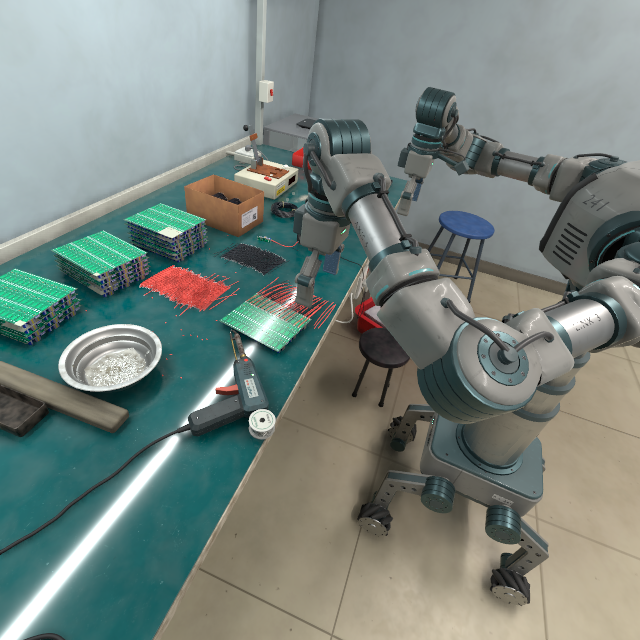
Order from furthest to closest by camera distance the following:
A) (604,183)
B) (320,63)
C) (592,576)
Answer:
(320,63), (592,576), (604,183)

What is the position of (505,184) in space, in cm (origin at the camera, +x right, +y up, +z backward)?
(115.4, 84.3, -237.0)

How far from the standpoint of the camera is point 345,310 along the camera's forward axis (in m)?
2.196

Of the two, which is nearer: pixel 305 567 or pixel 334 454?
pixel 305 567

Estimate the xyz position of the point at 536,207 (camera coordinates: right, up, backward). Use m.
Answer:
(1.355, 0.704, -2.384)

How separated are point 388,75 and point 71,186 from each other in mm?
1935

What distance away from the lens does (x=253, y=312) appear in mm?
900

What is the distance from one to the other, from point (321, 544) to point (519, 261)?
2.240m

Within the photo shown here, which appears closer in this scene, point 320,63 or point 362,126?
point 362,126

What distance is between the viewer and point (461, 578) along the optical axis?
121.6 centimetres

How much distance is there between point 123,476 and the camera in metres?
0.586

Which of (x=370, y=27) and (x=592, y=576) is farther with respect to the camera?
(x=370, y=27)

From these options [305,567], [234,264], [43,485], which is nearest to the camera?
[43,485]

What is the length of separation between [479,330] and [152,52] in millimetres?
1369

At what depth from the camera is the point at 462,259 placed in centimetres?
248.5

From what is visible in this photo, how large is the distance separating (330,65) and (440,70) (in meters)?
0.657

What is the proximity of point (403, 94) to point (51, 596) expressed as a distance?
102.95 inches

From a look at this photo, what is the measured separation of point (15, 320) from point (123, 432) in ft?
1.073

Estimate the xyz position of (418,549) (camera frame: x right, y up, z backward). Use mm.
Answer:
(327, -762, -1266)

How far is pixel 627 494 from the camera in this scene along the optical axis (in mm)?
1522

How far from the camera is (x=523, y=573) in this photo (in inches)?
45.42

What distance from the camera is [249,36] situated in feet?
5.405

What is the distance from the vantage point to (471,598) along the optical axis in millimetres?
1177
